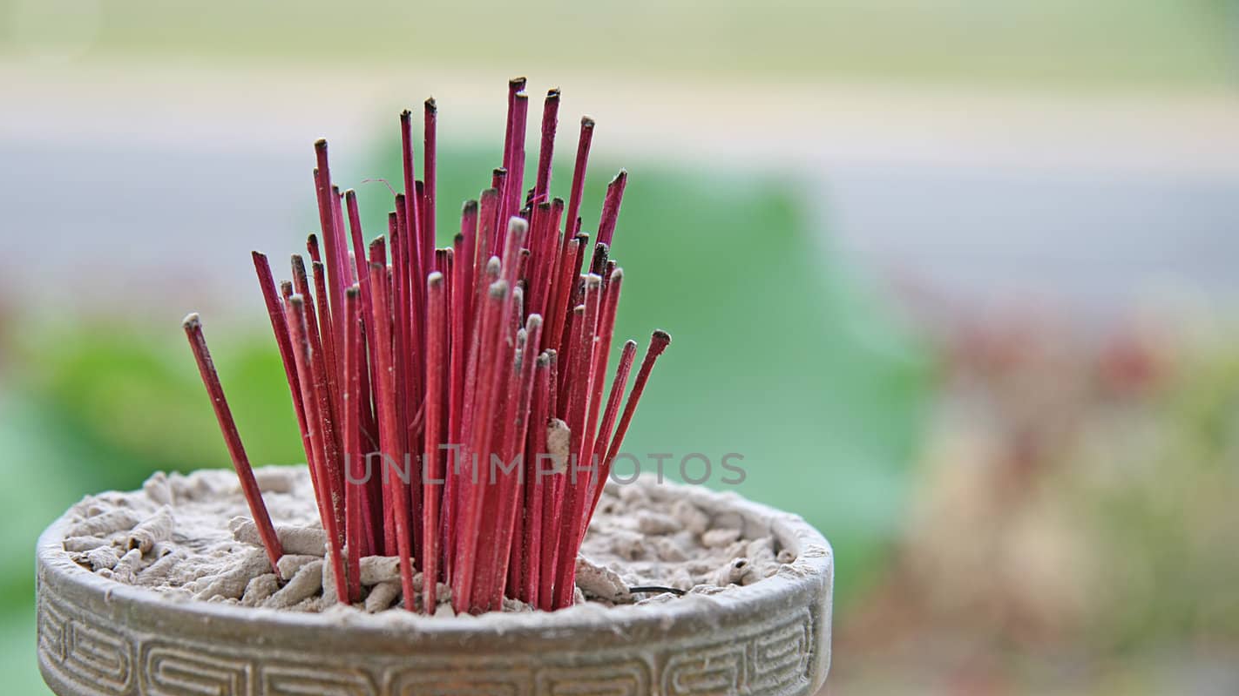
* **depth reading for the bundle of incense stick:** 488 millimeters.
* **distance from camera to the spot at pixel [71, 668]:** 492 millimeters.
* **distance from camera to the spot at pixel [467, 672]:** 449 millimeters.
